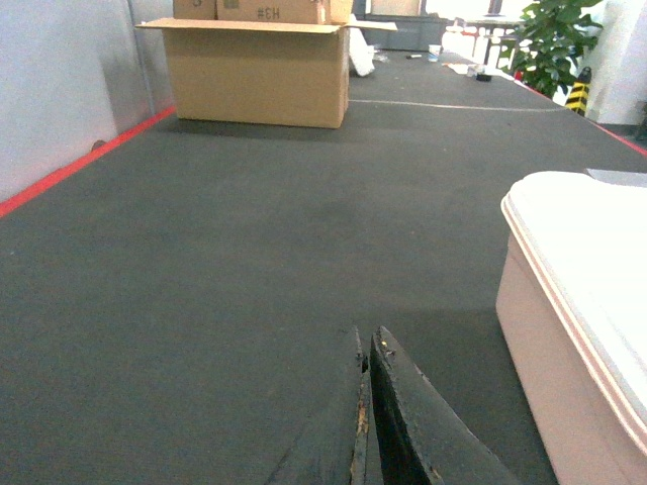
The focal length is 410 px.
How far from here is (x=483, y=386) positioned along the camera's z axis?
382 millimetres

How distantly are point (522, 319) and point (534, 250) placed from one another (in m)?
0.082

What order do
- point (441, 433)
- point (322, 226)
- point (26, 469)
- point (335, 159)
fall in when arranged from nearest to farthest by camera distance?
point (441, 433) < point (26, 469) < point (322, 226) < point (335, 159)

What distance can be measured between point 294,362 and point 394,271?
203 mm

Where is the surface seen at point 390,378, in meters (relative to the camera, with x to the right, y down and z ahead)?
(0.012, 0.025, 0.078)

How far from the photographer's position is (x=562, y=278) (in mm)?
272

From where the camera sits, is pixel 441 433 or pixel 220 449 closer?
pixel 441 433

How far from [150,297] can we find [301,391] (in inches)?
9.07

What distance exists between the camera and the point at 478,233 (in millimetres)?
637

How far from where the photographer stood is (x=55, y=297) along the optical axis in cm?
48.0

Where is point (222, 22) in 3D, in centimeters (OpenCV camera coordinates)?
(-25.0, -53.4, 94.4)

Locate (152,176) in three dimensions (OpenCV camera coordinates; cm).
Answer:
(-35.1, -14.8, 80.1)

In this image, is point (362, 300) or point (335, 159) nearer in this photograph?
point (362, 300)

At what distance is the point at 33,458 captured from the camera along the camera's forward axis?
0.317m

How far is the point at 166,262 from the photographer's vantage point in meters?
0.550

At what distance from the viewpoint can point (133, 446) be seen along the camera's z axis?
0.328 meters

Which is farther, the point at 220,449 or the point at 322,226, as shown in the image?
the point at 322,226

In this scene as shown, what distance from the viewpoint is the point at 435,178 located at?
829mm

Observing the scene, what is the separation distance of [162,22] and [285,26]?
0.941 ft

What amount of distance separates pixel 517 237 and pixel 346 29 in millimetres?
888

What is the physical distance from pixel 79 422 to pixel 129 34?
103.3cm

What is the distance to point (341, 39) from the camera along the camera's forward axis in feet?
3.206

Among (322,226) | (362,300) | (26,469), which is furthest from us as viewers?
(322,226)
